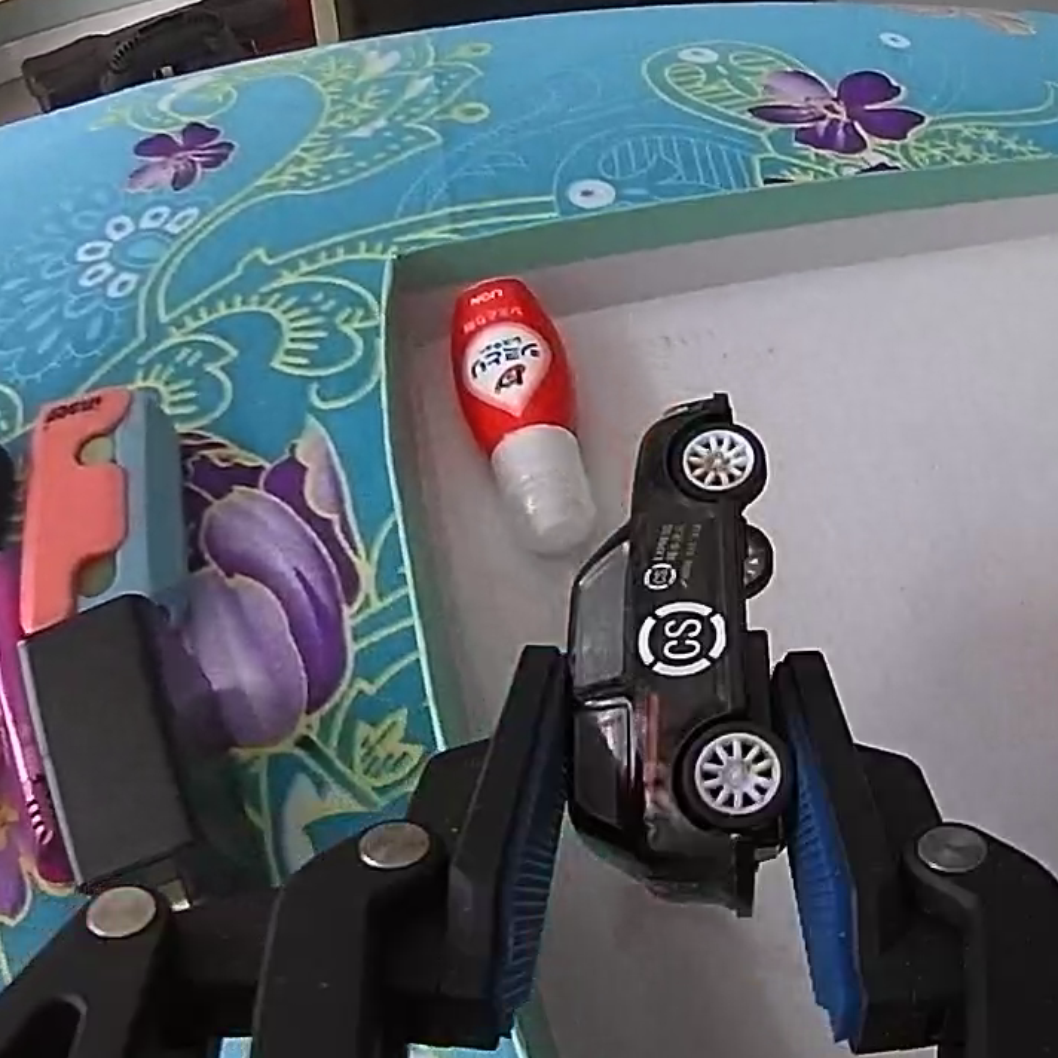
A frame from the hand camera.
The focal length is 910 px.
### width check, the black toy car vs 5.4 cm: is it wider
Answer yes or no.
no

